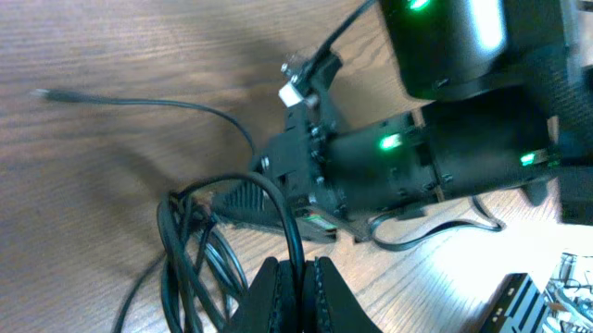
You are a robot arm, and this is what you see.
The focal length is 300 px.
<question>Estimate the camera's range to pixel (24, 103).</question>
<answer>24.4 cm</answer>
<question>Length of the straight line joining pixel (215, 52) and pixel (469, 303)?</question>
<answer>46.3 cm</answer>
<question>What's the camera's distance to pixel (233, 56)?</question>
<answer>35.6 cm</answer>
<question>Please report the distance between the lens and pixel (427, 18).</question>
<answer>11.0 cm</answer>
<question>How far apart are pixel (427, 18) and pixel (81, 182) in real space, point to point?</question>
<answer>27.1 cm</answer>
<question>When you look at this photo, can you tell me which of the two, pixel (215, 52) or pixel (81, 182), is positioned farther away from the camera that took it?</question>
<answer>pixel (215, 52)</answer>
